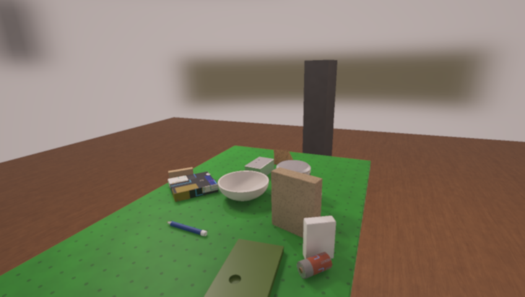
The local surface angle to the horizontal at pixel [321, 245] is 90 deg.
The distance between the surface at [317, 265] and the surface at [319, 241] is 1.6 inches.
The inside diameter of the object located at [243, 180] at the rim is 4.7 inches.
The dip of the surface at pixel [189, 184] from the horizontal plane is 0 deg.
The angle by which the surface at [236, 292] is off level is 0 deg.
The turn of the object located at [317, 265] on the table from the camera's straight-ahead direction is 65 deg.
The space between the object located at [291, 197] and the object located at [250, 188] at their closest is 2.9 inches.
